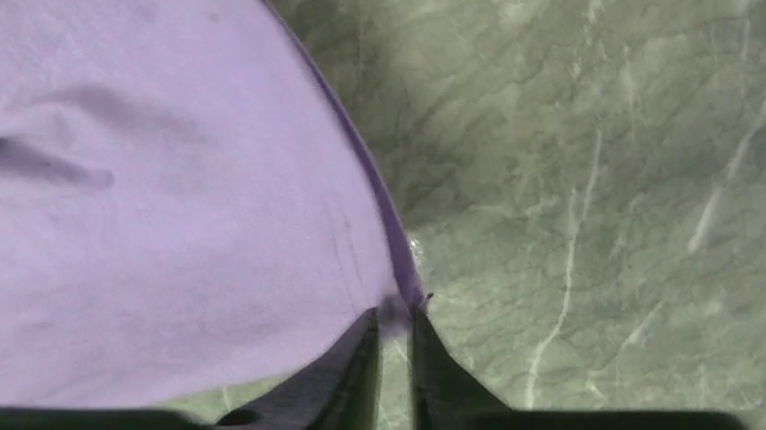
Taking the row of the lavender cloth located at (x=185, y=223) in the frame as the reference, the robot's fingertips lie below it.
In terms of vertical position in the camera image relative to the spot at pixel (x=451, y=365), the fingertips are further up.
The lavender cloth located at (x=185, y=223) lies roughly 10.5 centimetres from the fingertips.
